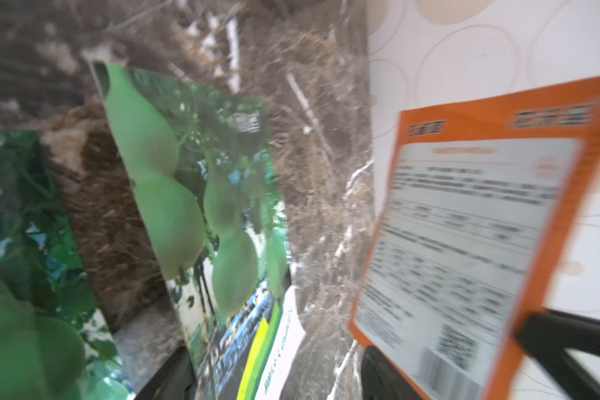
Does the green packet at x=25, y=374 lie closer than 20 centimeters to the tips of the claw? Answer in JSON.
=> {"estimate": true}
